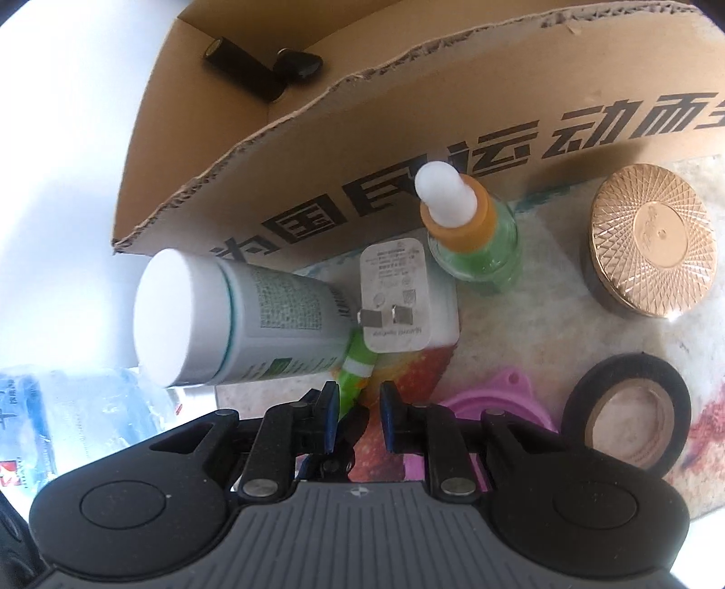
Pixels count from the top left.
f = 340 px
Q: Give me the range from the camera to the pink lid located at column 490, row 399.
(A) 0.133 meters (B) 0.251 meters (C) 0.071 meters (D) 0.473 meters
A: (A) 0.133 meters
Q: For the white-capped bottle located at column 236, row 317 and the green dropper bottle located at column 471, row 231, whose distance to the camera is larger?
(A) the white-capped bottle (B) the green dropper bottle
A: (A) the white-capped bottle
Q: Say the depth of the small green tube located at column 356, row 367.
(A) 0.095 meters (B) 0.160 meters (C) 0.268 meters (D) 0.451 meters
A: (B) 0.160 meters
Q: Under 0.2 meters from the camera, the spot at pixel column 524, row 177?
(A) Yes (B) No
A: (A) Yes
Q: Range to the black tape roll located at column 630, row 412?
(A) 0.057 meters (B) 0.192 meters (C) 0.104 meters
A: (C) 0.104 meters
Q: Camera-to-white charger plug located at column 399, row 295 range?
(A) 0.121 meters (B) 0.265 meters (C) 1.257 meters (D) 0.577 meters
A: (A) 0.121 meters
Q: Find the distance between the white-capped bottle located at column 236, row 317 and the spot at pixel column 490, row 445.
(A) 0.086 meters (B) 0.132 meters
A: (A) 0.086 meters
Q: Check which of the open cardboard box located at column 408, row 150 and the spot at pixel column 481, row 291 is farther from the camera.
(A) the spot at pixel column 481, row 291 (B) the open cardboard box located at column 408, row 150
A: (A) the spot at pixel column 481, row 291
